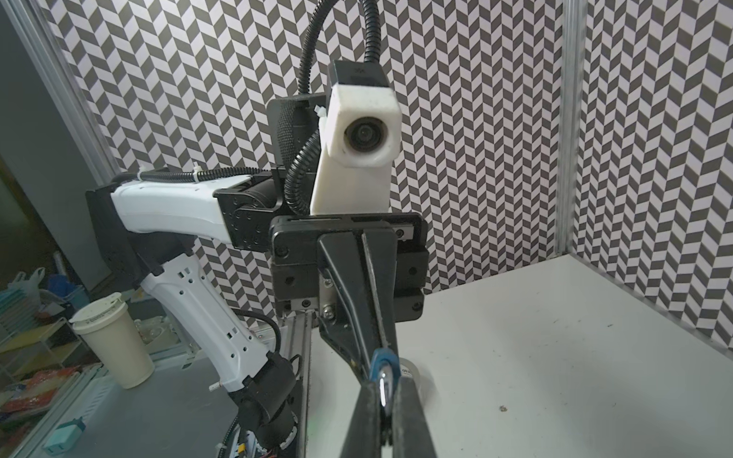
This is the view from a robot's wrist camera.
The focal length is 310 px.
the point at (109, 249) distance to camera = 39.2 centimeters
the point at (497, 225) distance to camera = 81.3 centimeters
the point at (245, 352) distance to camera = 44.9 centimeters
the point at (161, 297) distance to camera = 41.5 centimeters
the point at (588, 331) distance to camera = 57.4 centimeters
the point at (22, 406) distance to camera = 134.7 centimeters
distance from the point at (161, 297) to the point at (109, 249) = 8.2 centimeters
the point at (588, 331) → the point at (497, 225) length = 31.6 centimeters
